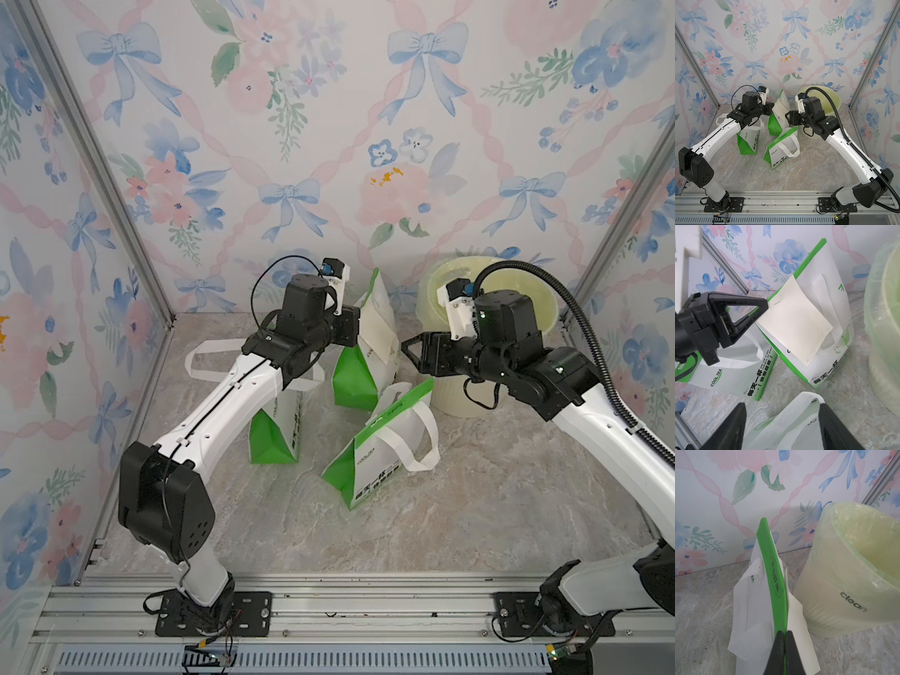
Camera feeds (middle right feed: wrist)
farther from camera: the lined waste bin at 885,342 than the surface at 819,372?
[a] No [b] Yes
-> a
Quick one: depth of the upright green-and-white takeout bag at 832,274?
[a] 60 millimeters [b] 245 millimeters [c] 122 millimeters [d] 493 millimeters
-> b
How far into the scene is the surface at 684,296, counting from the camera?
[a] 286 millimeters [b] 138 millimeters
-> b
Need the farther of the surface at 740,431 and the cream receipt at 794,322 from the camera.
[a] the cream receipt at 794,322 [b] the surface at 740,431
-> a
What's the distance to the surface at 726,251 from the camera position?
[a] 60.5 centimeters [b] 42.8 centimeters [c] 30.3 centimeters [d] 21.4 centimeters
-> a
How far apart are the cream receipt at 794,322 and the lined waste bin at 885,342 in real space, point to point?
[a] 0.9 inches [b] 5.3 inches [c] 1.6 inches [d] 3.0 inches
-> b
